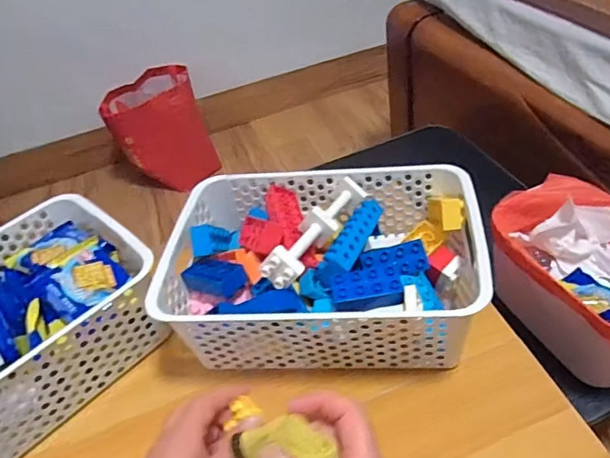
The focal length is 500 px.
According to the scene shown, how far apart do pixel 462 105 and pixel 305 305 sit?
85.3cm

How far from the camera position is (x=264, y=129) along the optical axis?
1971 mm

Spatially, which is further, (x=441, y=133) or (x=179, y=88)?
(x=179, y=88)

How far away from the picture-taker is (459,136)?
1186 millimetres

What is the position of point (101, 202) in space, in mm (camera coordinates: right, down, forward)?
(-676, -87, 1724)

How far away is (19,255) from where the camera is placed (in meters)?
0.591

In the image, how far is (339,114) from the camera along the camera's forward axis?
1956mm

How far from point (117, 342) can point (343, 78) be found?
1733 millimetres

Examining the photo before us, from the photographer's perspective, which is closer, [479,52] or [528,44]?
[528,44]

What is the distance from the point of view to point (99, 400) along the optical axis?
54.1 centimetres

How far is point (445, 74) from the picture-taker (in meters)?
1.177

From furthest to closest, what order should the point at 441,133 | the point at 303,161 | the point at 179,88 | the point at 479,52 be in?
the point at 303,161 > the point at 179,88 > the point at 441,133 > the point at 479,52

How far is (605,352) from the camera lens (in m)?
0.591

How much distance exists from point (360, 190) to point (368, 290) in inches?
6.01

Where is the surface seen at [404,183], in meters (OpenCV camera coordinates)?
(0.115, -0.052, 0.563)

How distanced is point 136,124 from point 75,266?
1135mm

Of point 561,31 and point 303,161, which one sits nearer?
point 561,31

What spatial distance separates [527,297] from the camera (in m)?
0.668

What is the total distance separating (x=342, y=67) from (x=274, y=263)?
5.783 feet

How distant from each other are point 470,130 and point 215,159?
2.934 feet

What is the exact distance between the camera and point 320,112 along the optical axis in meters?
2.006

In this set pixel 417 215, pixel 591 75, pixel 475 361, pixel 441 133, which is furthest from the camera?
pixel 441 133

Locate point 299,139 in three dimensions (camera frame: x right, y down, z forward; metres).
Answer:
(-0.018, -0.334, 1.865)
